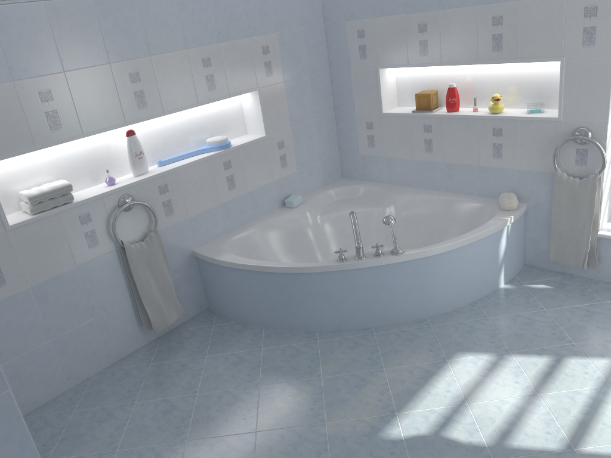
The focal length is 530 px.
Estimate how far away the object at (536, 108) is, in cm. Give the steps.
Opposite edges: (526, 108), (544, 107)
Physical span ≈ 10.8 cm
Span in pixels = √((544 − 526)² + (108 − 107)²) = 18 px
Distance = focal length × physical span / span in pixels = 530 × 10.8 / 18 = 318.0 cm
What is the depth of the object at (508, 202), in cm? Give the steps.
Opposite edges: (498, 201), (518, 201)
Physical span ≈ 12.5 cm
Span in pixels = 518 − 498 = 20 px
Distance = focal length × physical span / span in pixels = 530 × 12.5 / 20 = 331.2 cm
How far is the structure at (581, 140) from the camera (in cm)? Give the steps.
Opposite edges: (552, 158), (606, 158)
Physical span ≈ 31.2 cm
Span in pixels = 606 − 552 = 54 px
Distance = focal length × physical span / span in pixels = 530 × 31.2 / 54 = 306.2 cm
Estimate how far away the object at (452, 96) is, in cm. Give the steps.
Opposite edges: (452, 83), (452, 112)
Physical span ≈ 19.6 cm
Span in pixels = 112 − 83 = 29 px
Distance = focal length × physical span / span in pixels = 530 × 19.6 / 29 = 358.2 cm
